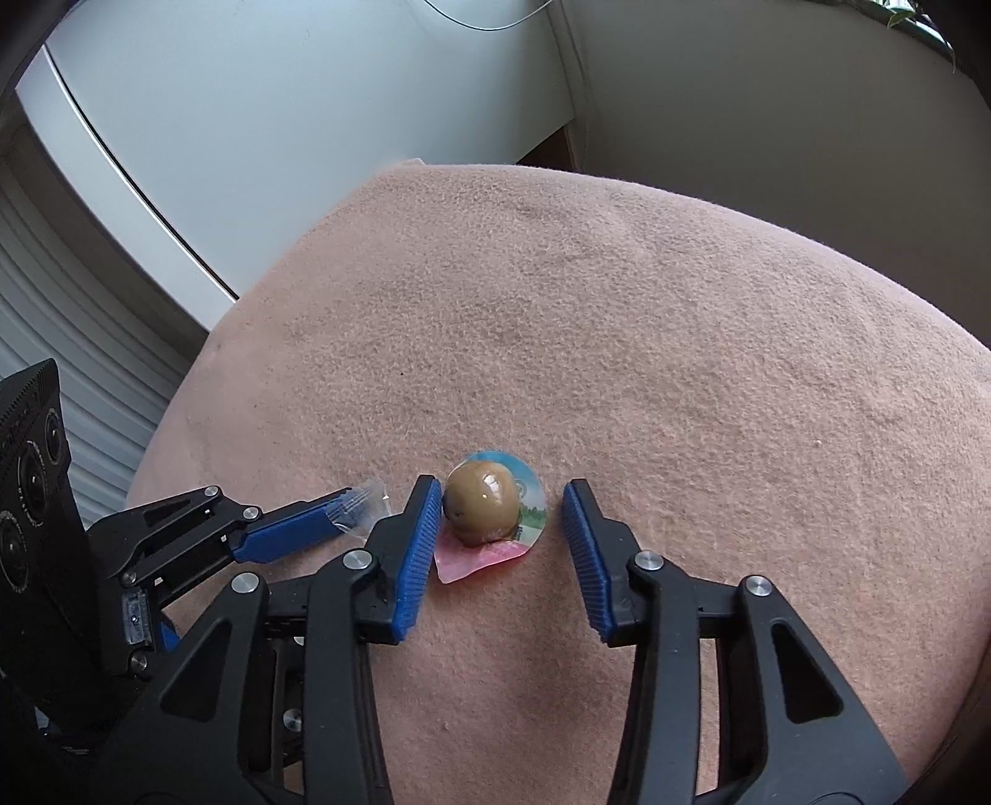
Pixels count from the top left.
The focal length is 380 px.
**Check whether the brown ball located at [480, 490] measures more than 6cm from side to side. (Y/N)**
N.

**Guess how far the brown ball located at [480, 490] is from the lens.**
12cm.

